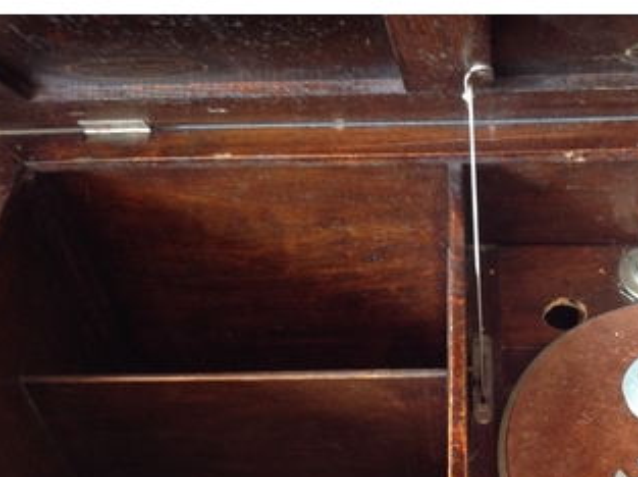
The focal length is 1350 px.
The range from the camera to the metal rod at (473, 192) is 94.1 centimeters.
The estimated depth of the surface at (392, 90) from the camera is 95.8 centimeters.
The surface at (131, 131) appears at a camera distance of 98.3 centimeters.
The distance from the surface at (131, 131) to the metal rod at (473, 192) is 25.7 centimeters.
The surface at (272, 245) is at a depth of 106.7 centimeters.
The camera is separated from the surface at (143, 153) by 97.8 centimeters.
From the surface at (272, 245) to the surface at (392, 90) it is 17.7 centimeters.
